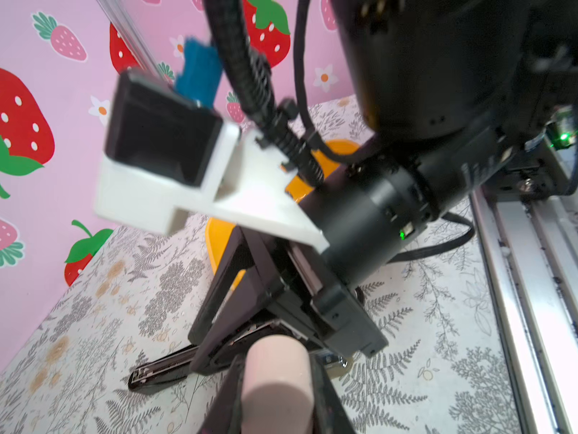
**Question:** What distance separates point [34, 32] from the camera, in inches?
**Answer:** About 19.6in.

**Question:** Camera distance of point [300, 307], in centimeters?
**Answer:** About 11.1cm.

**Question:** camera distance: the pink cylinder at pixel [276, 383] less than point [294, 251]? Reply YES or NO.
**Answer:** YES.

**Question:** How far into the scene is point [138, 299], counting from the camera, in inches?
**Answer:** About 15.6in.

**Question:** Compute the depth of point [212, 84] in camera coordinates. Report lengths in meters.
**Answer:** About 0.082m.

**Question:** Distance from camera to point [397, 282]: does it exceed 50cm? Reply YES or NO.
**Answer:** NO.

